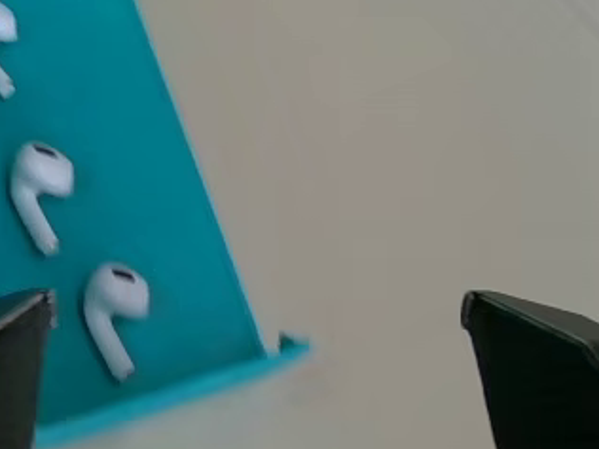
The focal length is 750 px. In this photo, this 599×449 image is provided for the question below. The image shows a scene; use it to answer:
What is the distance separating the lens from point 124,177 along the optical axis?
0.25 metres

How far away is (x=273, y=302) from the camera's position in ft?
0.83

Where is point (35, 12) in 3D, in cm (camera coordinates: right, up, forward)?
(-9.7, 7.8, 26.8)

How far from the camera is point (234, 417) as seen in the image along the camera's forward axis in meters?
0.23

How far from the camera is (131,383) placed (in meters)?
0.22

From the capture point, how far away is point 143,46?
11.05 inches

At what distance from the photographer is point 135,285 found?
8.93 inches

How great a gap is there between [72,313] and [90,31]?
0.11 m

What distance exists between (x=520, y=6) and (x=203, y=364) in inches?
10.06

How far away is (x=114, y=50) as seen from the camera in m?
0.27

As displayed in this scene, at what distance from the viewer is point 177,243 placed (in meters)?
0.25

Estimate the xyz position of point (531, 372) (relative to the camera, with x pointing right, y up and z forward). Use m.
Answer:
(0.026, -0.017, 0.086)

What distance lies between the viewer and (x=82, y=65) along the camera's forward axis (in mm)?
266

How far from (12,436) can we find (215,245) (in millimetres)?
178

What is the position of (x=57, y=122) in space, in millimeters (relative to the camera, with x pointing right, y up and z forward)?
(-83, 36, 252)
